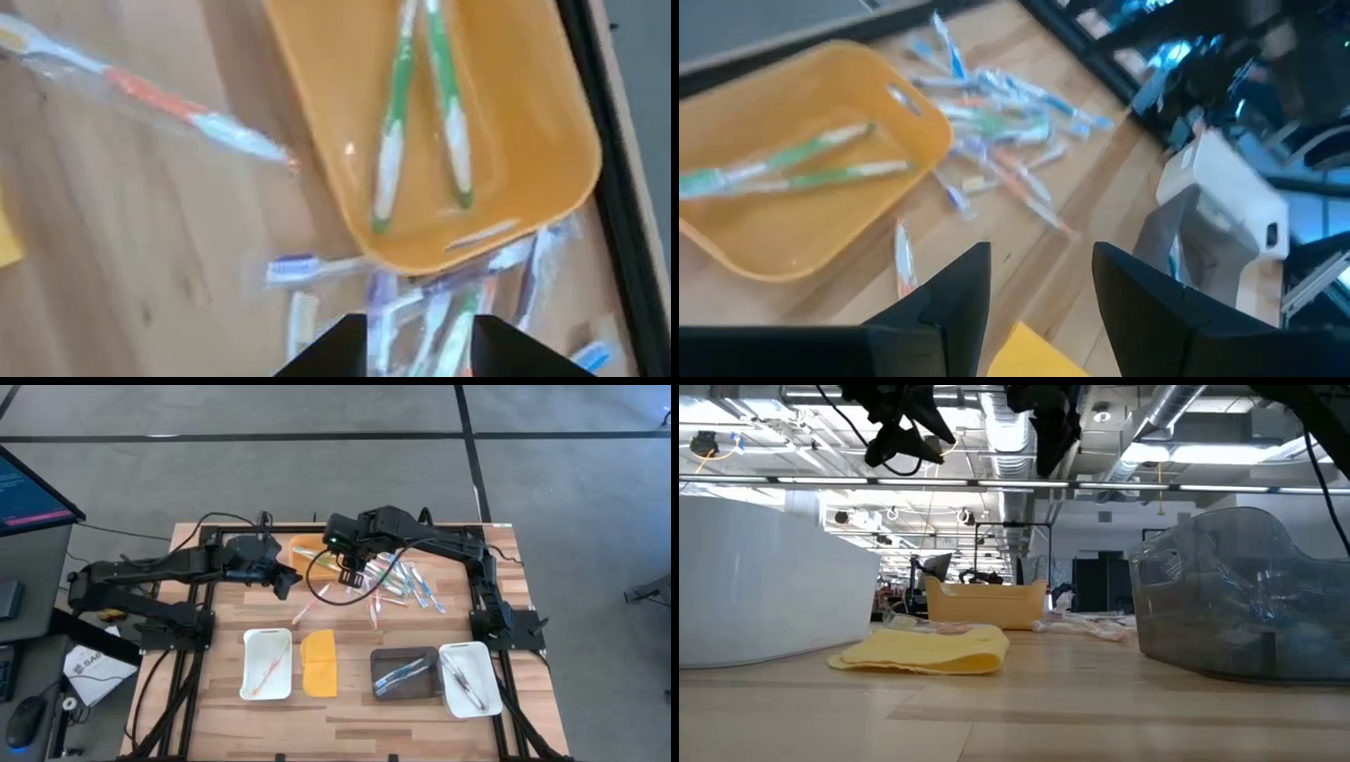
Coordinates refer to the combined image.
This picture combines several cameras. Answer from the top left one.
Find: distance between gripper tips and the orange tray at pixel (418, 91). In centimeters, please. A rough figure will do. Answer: ~27 centimeters
